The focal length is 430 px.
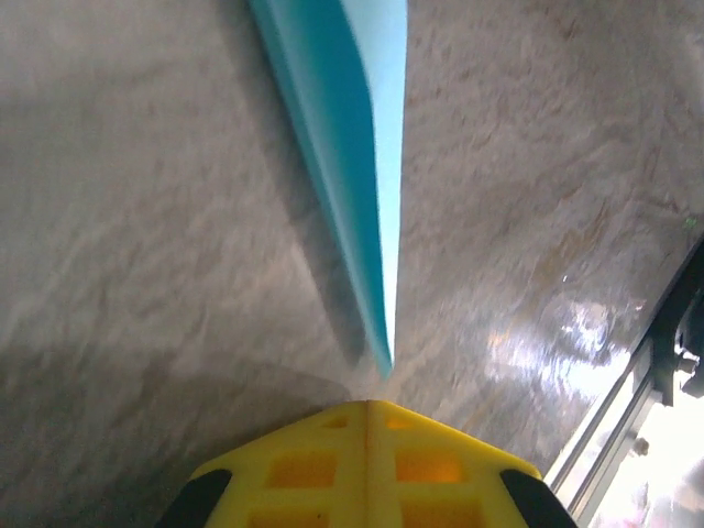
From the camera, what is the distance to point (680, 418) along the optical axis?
28.3 cm

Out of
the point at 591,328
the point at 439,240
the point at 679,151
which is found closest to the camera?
the point at 439,240

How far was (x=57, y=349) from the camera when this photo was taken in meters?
0.06

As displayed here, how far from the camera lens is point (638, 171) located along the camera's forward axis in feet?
0.56

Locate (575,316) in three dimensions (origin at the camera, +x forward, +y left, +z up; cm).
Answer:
(15.8, -8.1, -1.9)

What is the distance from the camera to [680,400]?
250 mm

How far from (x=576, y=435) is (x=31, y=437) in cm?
19.0

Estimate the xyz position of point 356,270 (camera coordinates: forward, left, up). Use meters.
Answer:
(0.080, 0.000, -0.001)

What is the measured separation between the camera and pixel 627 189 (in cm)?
16.8

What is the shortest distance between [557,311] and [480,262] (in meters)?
0.05

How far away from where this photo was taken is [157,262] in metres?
0.06

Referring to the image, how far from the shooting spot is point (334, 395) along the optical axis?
8.9cm

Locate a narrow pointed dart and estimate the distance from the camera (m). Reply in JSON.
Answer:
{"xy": [359, 166], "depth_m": 0.071}

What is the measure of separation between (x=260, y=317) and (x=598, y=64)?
0.13 meters

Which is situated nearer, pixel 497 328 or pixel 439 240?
pixel 439 240

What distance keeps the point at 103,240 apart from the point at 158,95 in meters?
0.02

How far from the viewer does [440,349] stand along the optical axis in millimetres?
109

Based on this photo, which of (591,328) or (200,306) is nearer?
(200,306)
